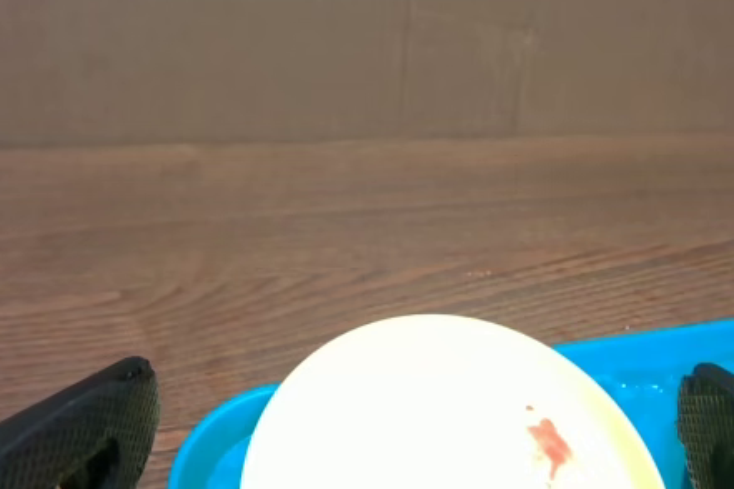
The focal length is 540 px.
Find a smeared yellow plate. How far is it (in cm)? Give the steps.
Position in the image: (435, 405)
Opposite edges: (268, 405), (614, 405)
Size in the image = 614 - 268 = 346 px
Actual size ≈ 17.3 cm
Distance from the camera = focal length * actual size / size in the image = 540 * 17.3 / 346 = 27.0 cm
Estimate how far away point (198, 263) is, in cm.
40.7
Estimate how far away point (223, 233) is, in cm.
44.6
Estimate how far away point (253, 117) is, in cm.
60.1
